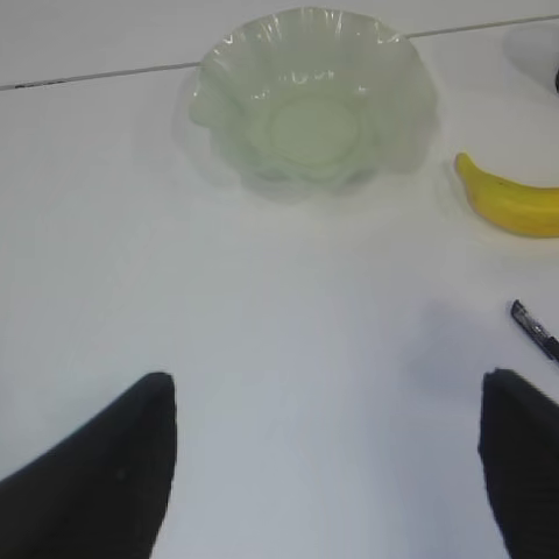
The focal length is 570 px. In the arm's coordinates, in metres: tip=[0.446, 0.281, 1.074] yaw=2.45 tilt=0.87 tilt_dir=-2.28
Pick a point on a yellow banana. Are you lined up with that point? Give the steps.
Yellow banana: pixel (528, 210)
Spot straight below the gripper: (314, 532)
Error right in the image ~ 0.173 m
Error up in the image ~ 0.239 m
Image right, in the arm's axes = (cos(yaw), sin(yaw)) = (cos(2.45), sin(2.45)) = (-0.770, 0.638)
Image up, in the arm's axes = (-sin(yaw), cos(yaw)) = (-0.638, -0.770)
Move = error right * image right + error up * image up = 0.173 * (-0.770, 0.638) + 0.239 * (-0.638, -0.770) = (-0.286, -0.074) m
New position = tip + move = (0.446, 0.281) + (-0.286, -0.074) = (0.160, 0.207) m
Distance to move = sqrt((-0.286)**2 + (-0.074)**2) = 0.295 m
Lined up (within 0.02 m)? 0.295 >= 0.02, so no
